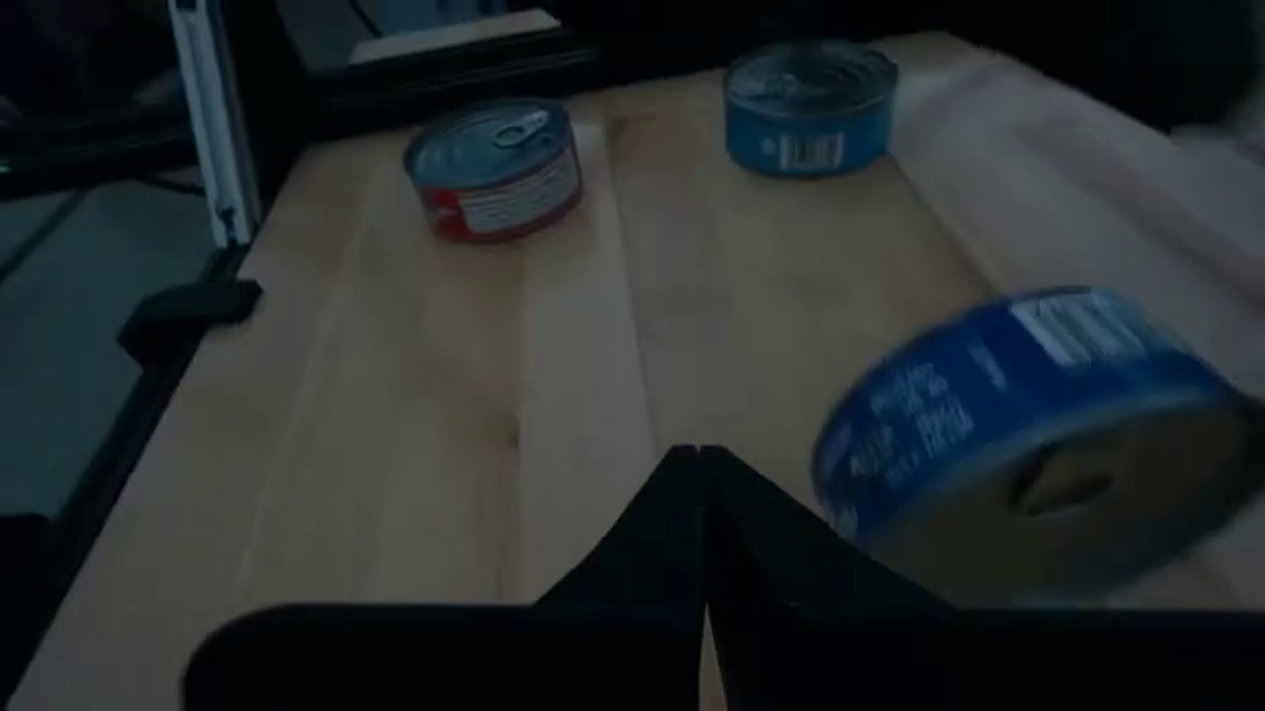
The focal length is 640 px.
Can the hand, opened 40 mm, get around the blue tin at pixel (807, 103)? (yes/no)
No
How wide is the red tin at pixel (495, 170) from the gripper's point of view? Answer in a sentence.
The real width of the red tin at pixel (495, 170) is roughly 76 mm.
Range to the red tin at pixel (495, 170)? Answer in a sentence.
The red tin at pixel (495, 170) is at a depth of 291 mm.
Can you measure the red tin at pixel (495, 170) to the tipped tin at pixel (1028, 439)? Answer in a sentence.
The vector from the red tin at pixel (495, 170) to the tipped tin at pixel (1028, 439) has a length of 248 mm.
Out of the blue tin at pixel (807, 103) and the tipped tin at pixel (1028, 439), which one is the farther away? Answer in a sentence.
Of the pair the blue tin at pixel (807, 103) and the tipped tin at pixel (1028, 439), the one farther out is the blue tin.
